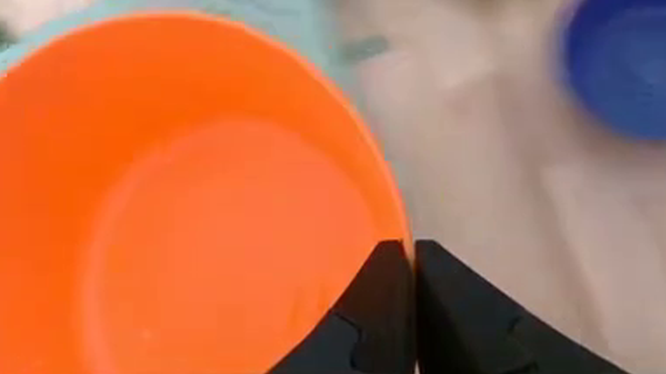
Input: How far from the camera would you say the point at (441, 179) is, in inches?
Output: Roughly 15.3 in.
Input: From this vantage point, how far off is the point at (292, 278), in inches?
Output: 5.8 in, roughly.
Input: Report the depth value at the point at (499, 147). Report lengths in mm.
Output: It's roughly 377 mm from the lens.
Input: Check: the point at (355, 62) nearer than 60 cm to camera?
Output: yes
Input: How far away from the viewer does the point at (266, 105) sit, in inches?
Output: 5.8 in, roughly.
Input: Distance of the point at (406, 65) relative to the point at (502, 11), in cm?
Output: Straight line: 7.9 cm.
